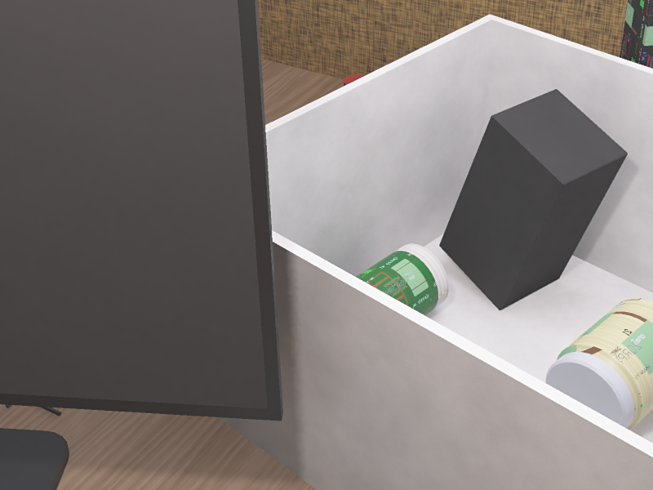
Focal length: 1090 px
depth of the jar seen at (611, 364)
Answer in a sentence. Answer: The depth is 84.2 cm.
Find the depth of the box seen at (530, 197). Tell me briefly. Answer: Close to 92.6 cm.
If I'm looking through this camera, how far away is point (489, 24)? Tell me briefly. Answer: 103.2 cm.
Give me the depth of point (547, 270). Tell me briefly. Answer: Depth: 101.7 cm.
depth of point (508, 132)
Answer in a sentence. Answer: I'd estimate 91.9 cm.
